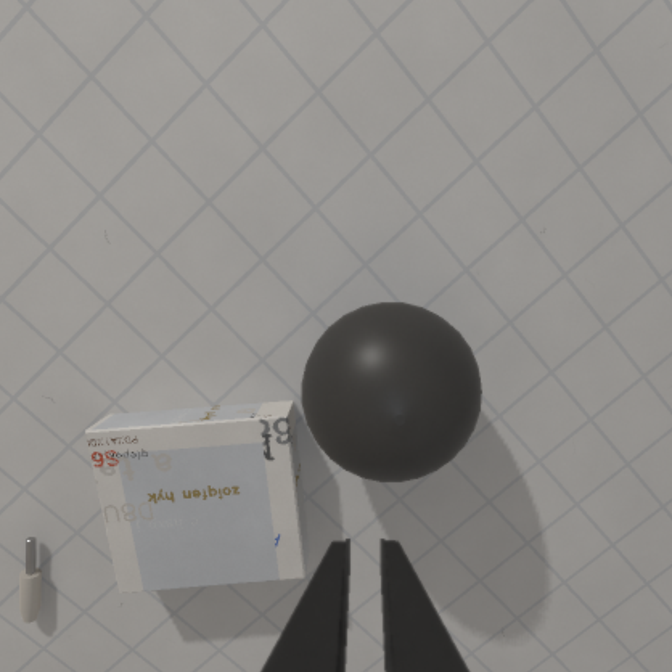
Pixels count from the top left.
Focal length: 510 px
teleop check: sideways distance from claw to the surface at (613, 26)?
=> Right: 9.5 centimeters.
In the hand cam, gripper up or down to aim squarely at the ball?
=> Up.
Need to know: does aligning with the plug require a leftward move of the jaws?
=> Yes.
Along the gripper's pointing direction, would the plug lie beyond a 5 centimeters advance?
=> Yes.
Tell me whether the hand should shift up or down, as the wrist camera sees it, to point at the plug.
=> Down.
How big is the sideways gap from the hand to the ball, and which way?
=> Right: 0.8 centimeters.
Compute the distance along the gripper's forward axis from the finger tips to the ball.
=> Around 6.6 centimeters.
